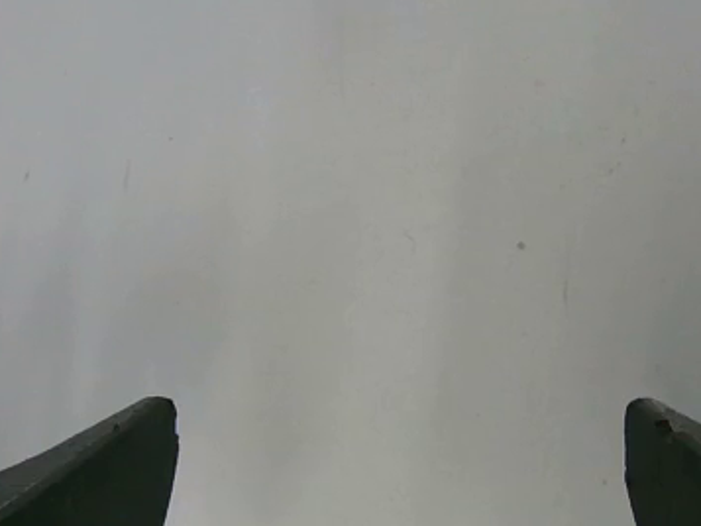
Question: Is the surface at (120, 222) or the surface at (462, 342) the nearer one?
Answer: The surface at (462, 342)

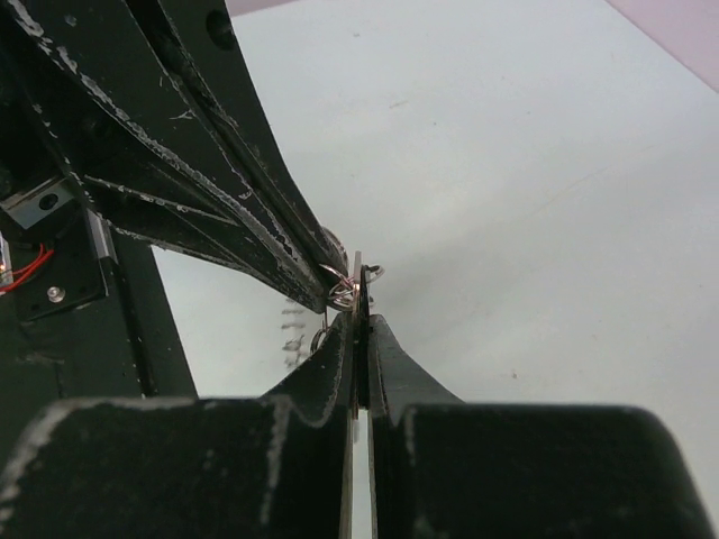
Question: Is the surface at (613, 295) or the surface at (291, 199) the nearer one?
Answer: The surface at (291, 199)

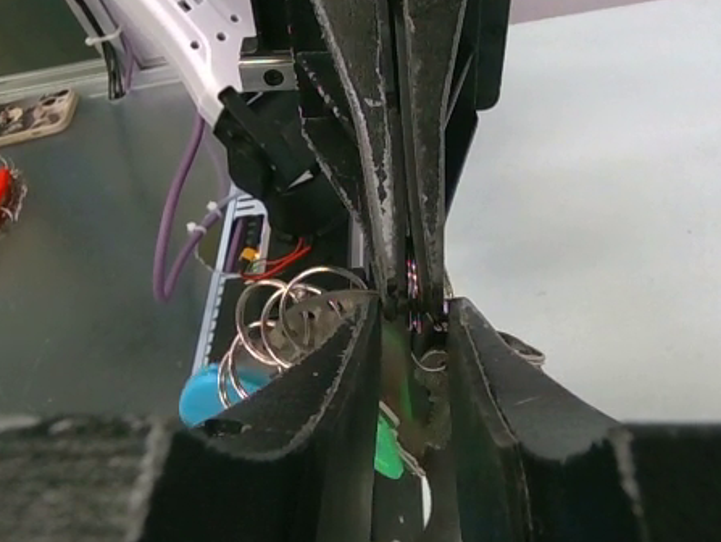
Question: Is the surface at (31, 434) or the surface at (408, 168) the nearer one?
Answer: The surface at (31, 434)

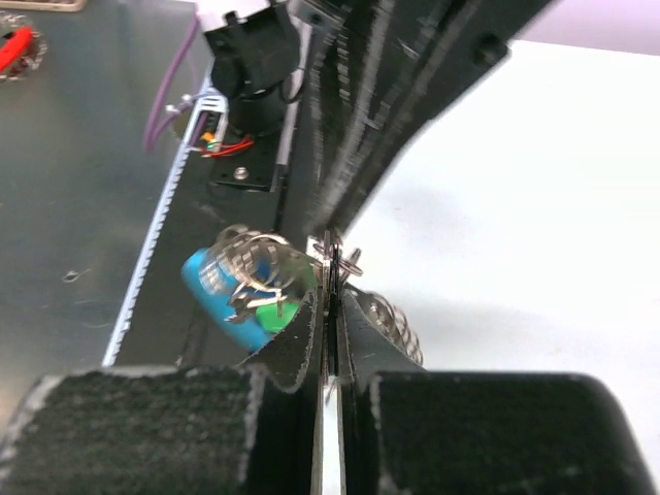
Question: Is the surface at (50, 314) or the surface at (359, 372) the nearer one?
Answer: The surface at (359, 372)

